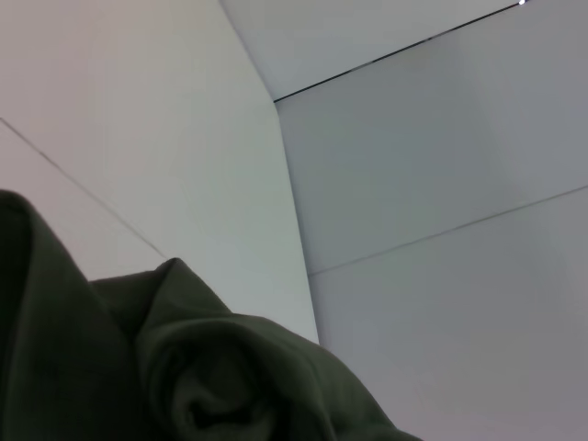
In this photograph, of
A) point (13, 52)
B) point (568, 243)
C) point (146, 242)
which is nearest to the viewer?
point (13, 52)

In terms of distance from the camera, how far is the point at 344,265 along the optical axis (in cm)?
91.4

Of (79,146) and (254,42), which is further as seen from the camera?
(254,42)

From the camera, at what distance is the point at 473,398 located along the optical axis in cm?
75.4

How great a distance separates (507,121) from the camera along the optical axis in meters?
0.927

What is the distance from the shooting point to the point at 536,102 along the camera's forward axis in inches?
36.41

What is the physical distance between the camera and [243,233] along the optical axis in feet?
2.148

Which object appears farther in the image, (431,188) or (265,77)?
(265,77)

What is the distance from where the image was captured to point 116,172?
0.410m

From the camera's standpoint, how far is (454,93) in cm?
98.7

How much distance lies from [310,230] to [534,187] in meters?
0.358

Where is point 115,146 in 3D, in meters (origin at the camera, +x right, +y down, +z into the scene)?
(-0.129, -0.059, 0.421)

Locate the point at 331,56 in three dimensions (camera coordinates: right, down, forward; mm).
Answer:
(81, -314, 1049)

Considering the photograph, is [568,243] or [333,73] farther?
[333,73]

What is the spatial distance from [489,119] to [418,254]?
0.266 m

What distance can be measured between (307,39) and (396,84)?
0.599ft

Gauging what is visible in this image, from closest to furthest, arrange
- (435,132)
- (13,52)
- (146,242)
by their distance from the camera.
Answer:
(13,52) < (146,242) < (435,132)

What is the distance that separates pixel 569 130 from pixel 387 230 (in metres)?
0.319

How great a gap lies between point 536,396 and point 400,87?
57.3 centimetres

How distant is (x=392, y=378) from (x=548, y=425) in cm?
20.4

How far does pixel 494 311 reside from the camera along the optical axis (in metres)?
0.797

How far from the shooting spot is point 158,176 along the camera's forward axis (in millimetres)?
480

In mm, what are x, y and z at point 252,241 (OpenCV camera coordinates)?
(-44, 20, 682)
